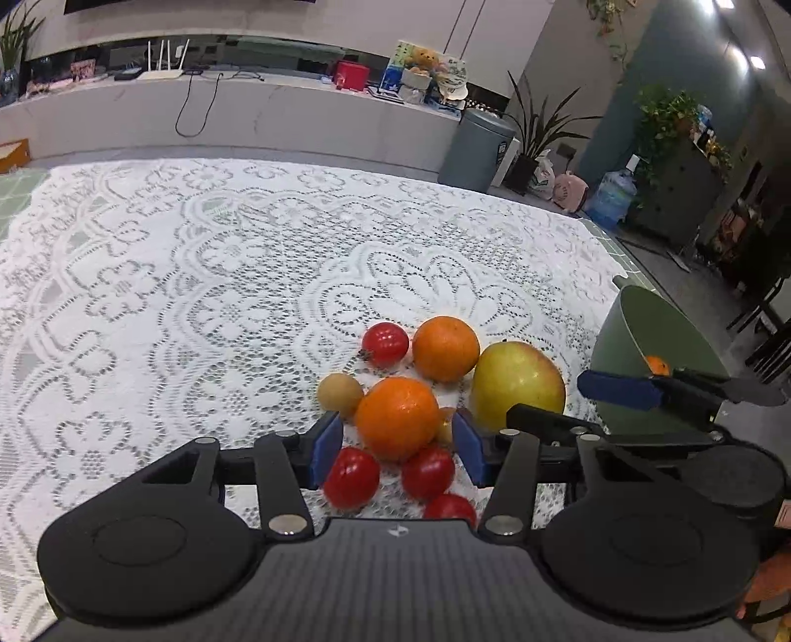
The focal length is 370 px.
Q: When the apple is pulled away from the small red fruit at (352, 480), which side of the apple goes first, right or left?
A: right
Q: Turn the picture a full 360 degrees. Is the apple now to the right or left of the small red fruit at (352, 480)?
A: right
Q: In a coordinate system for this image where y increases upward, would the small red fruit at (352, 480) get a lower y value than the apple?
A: yes
